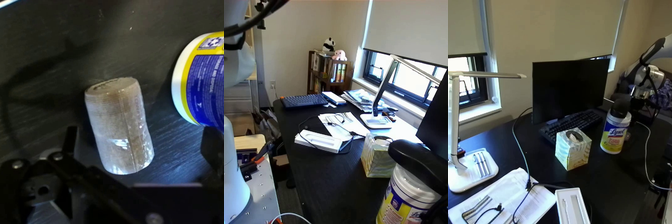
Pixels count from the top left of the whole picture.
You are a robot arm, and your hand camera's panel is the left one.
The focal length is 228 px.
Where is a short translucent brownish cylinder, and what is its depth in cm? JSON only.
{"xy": [119, 128], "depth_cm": 19.1}
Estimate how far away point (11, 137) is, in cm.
20.0
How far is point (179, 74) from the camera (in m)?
0.244
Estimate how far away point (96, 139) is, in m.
0.211
